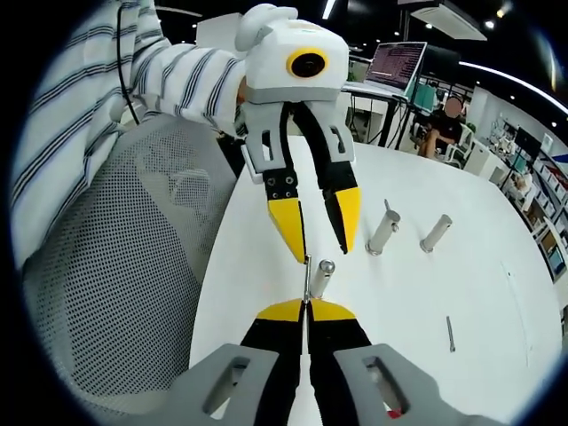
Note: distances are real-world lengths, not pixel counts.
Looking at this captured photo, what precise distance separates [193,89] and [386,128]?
81.1 cm

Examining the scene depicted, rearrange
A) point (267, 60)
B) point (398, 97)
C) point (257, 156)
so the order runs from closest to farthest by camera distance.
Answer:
1. point (267, 60)
2. point (257, 156)
3. point (398, 97)

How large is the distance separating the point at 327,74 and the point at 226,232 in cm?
22.0

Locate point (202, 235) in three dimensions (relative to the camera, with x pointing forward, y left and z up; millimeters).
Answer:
(251, 137, -27)

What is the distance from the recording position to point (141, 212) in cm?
15.5

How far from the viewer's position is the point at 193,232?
0.233 metres

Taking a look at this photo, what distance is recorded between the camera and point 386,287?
0.656 feet

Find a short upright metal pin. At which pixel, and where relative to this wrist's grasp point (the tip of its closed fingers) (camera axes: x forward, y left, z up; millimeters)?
[321,276], offset (28, -18, 11)

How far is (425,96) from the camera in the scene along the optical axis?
44.87 inches

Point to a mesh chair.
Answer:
(134, 267)

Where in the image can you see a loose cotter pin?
(450, 334)

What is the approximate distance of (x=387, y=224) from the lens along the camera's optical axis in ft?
0.650

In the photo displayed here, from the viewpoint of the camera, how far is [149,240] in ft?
0.528

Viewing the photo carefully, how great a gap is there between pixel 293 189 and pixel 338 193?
0.110 ft

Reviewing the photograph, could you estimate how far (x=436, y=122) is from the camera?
1.543 metres

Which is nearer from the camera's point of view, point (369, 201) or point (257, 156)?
point (257, 156)

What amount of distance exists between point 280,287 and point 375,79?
0.839 meters

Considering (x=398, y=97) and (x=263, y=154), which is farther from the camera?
(x=398, y=97)

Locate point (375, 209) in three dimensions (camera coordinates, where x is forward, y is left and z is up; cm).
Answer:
(30.3, -13.7, 1.4)

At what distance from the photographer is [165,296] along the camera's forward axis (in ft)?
0.530
